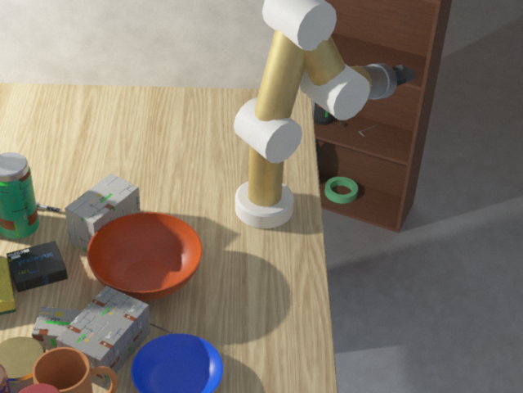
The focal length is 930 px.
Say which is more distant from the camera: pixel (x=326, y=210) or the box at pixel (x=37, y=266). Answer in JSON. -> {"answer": "pixel (x=326, y=210)"}
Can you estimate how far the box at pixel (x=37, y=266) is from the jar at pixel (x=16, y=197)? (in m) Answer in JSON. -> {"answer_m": 0.12}
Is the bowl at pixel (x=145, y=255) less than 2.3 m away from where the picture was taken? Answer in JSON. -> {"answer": true}
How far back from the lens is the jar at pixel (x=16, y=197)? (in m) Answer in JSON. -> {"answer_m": 1.53}
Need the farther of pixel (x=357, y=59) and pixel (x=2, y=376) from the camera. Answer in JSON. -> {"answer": "pixel (x=357, y=59)"}
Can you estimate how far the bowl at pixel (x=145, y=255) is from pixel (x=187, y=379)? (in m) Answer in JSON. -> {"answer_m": 0.27}
